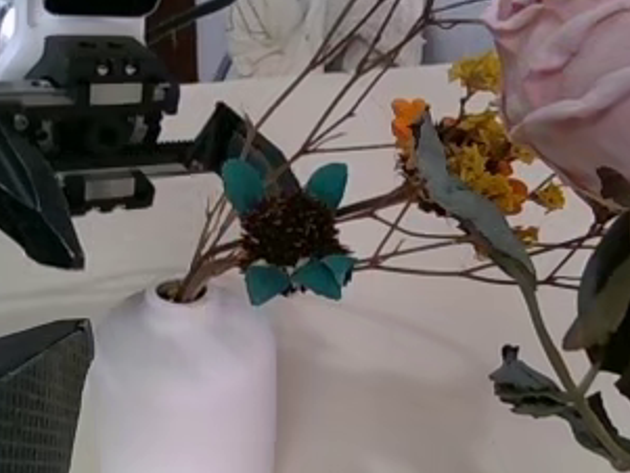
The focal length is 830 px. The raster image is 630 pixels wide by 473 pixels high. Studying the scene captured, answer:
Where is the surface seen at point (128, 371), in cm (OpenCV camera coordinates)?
(-7.1, 5.1, 31.1)

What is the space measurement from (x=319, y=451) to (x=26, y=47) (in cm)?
22.5

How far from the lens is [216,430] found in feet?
1.032

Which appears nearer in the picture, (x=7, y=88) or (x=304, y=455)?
(x=7, y=88)

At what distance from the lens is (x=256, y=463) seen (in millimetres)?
336

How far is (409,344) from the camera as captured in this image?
46.5 cm

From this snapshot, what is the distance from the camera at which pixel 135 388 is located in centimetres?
31.1

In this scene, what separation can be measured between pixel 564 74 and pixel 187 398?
0.235 metres

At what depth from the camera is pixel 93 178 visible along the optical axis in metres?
0.303

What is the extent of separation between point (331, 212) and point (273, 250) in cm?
2.3

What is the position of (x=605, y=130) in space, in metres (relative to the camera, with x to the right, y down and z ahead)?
(0.036, -0.013, 0.102)

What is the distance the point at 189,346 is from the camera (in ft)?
0.992

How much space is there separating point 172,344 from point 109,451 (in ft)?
0.219

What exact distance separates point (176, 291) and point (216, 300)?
0.049ft

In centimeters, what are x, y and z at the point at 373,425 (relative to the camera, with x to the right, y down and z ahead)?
(2.9, 9.6, 41.2)

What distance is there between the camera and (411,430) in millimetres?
412

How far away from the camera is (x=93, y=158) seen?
30.3cm

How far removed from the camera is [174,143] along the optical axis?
1.073ft

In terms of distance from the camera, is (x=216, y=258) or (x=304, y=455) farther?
(x=304, y=455)

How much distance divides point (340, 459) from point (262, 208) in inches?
7.41
